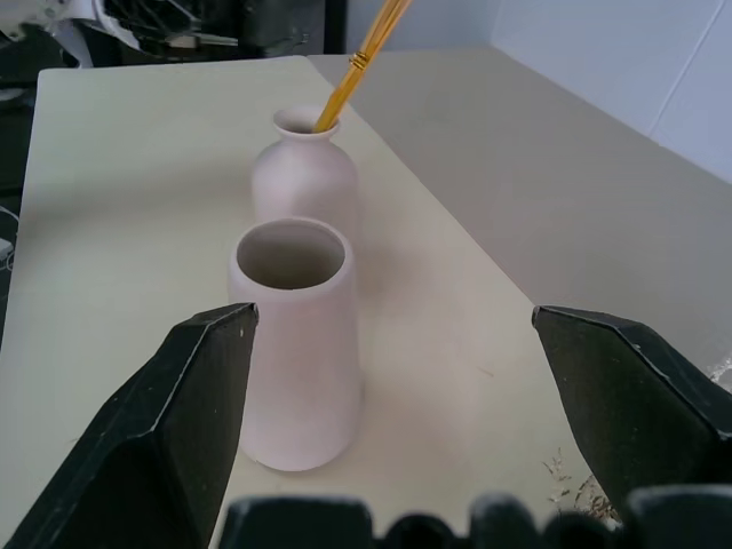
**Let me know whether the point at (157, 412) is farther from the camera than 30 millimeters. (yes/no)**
Yes

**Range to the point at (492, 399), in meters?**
0.318

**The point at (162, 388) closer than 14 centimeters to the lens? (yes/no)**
Yes

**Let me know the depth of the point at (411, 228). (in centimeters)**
45.6

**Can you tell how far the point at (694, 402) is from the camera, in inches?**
2.4

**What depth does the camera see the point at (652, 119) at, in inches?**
25.9

